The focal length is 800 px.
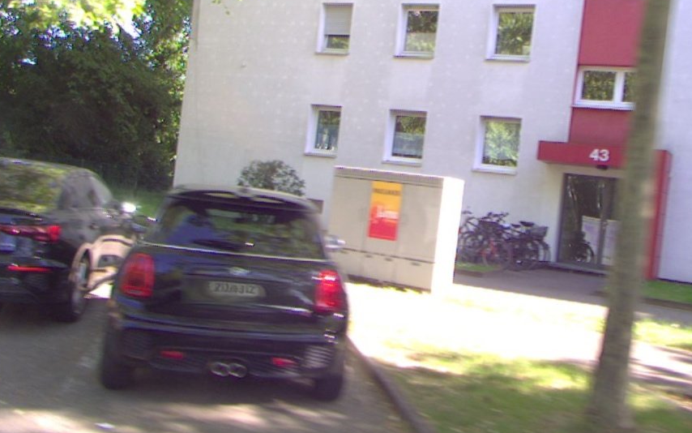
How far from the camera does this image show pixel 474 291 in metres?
12.7

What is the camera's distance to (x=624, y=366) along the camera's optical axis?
16.1 ft

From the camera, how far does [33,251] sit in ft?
22.9

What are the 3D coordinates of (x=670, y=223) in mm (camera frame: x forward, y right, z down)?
(17753, 7459, 149)

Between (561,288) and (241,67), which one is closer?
(561,288)

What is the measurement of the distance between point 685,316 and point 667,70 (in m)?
8.52

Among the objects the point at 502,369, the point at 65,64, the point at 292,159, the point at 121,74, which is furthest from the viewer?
the point at 65,64

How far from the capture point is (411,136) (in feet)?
70.7

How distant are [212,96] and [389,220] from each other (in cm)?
1375

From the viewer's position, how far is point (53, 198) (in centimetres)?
762

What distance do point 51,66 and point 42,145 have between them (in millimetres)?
4056

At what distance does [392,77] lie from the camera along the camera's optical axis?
70.4ft

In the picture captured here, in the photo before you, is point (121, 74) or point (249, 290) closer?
point (249, 290)

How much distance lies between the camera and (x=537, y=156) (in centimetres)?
1937

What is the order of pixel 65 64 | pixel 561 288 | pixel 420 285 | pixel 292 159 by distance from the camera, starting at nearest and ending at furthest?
pixel 420 285, pixel 561 288, pixel 292 159, pixel 65 64

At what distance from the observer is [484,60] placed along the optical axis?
20184 mm

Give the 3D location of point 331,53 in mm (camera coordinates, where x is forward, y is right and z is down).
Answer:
(22774, -351, -4444)

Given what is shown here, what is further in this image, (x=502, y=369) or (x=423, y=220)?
(x=423, y=220)

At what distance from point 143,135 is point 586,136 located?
2614 cm

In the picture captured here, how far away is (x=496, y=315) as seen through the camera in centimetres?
1046

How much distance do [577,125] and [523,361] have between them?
12659 mm

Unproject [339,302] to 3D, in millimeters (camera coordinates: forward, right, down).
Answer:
(5580, -33, 575)

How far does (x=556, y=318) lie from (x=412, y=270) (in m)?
2.33
